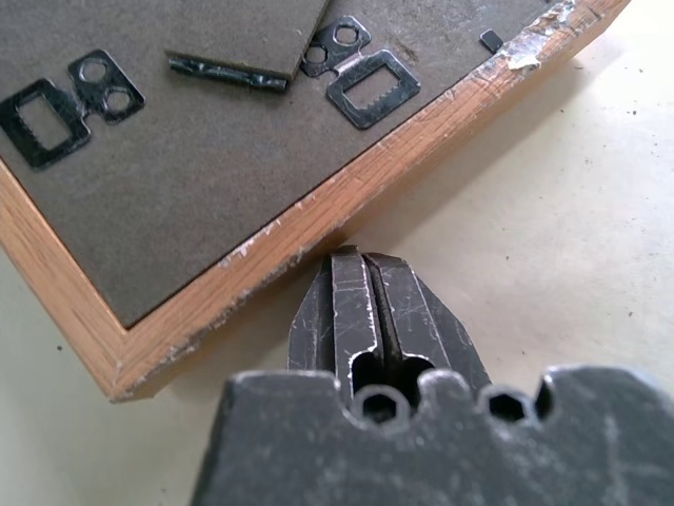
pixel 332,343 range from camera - 6.8 centimetres
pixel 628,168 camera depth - 12.1 centimetres
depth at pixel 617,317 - 10.7 centimetres
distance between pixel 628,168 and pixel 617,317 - 4.6 centimetres
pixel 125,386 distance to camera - 7.7 centimetres
